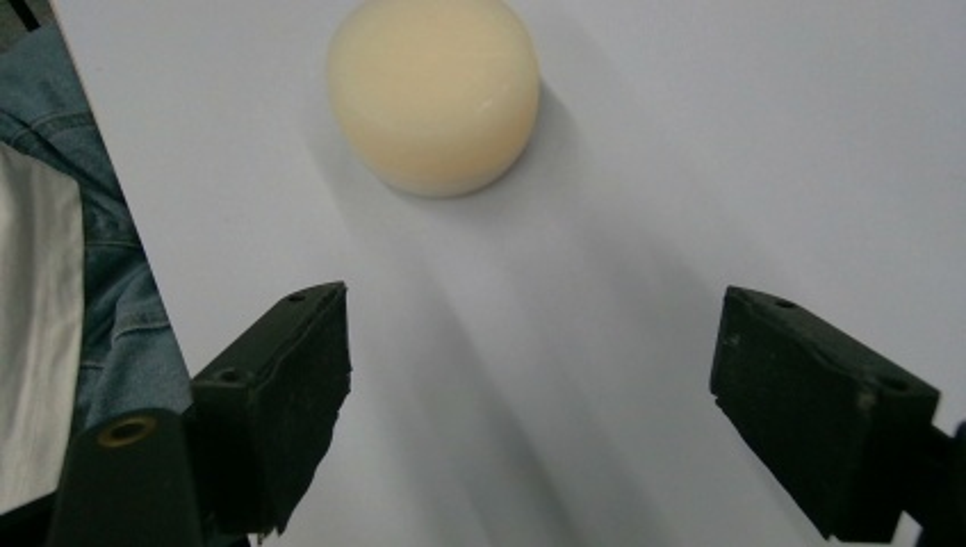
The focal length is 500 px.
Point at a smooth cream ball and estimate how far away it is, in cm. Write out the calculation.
Position in the image: (431, 71)
Opposite edges: (331, 98), (538, 98)
Apparent span = 538 − 331 = 207 px
Physical span ≈ 6.2 cm
Depth = focal length × physical span / apparent span = 500 × 6.2 / 207 = 15.0 cm
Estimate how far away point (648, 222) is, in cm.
16.6
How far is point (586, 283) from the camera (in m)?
0.16
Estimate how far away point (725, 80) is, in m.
0.18
